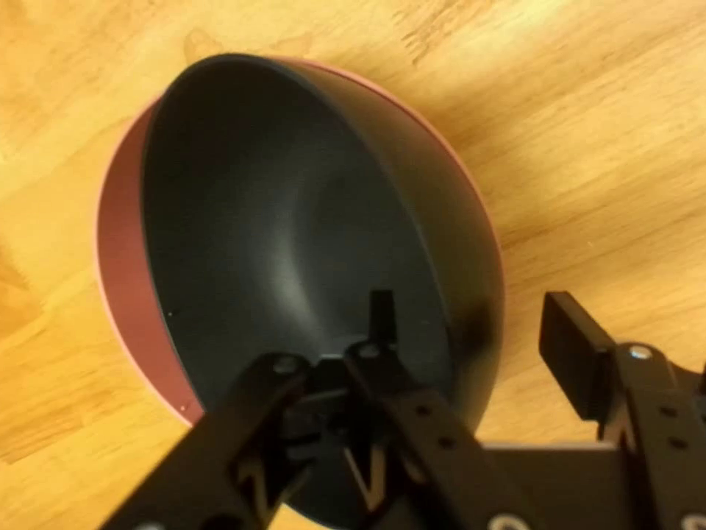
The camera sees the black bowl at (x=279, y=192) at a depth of 0.235 m.
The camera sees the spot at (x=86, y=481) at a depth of 0.393 m.
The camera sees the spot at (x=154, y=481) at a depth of 0.086 m.
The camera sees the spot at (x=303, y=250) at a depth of 0.250 m.
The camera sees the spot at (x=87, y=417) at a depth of 0.370 m.
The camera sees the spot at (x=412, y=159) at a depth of 0.140 m.
